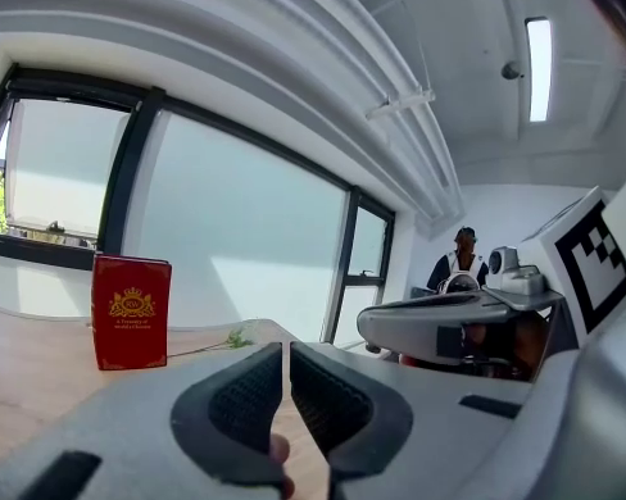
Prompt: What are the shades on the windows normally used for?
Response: They are used to block or soften sunlight and give privacy.

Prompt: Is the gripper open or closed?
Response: Closed, or very nearly so.

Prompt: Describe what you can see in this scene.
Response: The view looks past a gripper with black pads towards a light wooden surface, where a red item with gold decoration stands upright beside a small green sprig. Behind it are dark-framed windows with pale shades, and white pipes run along the ceiling. On the right are a person in the background, some grey equipment and a black-and-white square marker.

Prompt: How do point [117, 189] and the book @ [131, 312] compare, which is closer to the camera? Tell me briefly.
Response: The book @ [131, 312], it seems.

